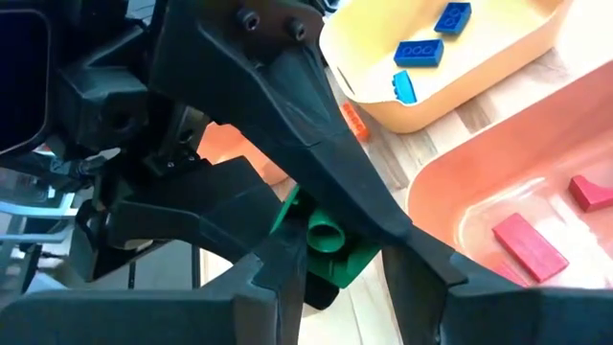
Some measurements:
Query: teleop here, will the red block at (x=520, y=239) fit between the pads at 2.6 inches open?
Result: Yes.
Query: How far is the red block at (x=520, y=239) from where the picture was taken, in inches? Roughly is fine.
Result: 12
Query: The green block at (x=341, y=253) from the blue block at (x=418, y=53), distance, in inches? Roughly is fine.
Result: 17
